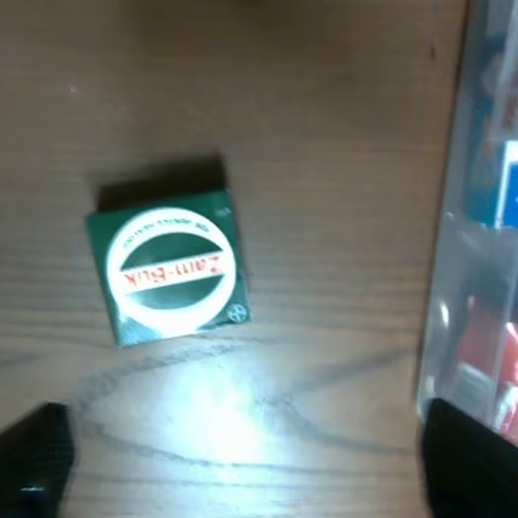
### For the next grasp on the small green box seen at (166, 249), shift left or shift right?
Left.

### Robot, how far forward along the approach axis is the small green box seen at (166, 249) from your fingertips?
Estimated 4.3 inches.

